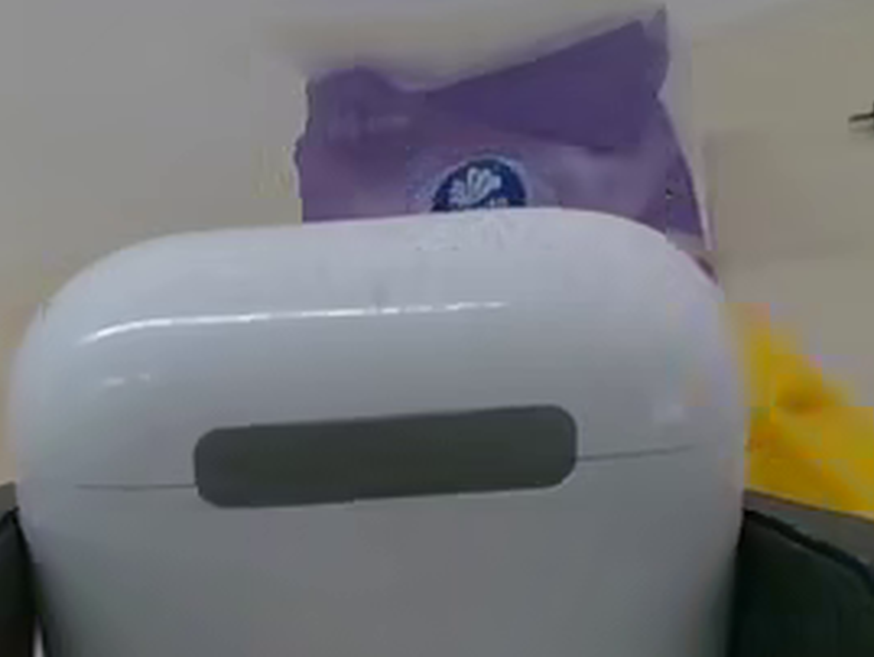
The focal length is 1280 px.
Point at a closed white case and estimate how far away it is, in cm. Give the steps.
Location: (381, 492)
Edge pixels: (23, 531), (739, 487)
Apparent span = √((739 - 23)² + (531 - 487)²) = 717 px
Actual span ≈ 4.9 cm
Depth = focal length · actual span / apparent span = 1280 · 4.9 / 717 = 8.7 cm
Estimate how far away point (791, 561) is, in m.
0.085
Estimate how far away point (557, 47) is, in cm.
35.7
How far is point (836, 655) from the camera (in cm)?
7.8
